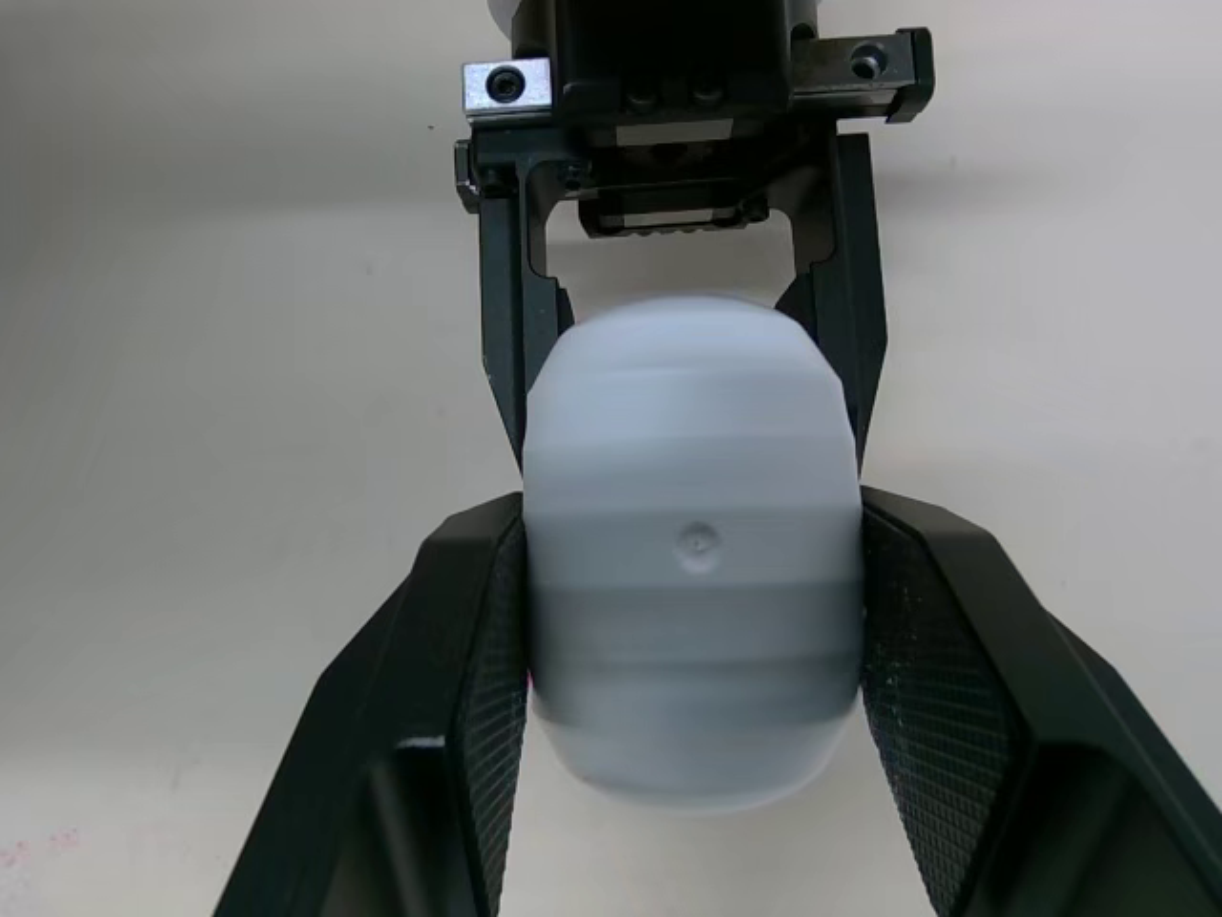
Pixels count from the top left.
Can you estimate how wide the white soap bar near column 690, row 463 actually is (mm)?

38 mm

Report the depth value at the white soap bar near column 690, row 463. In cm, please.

8.2 cm

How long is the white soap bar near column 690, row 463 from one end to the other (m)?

0.062 m

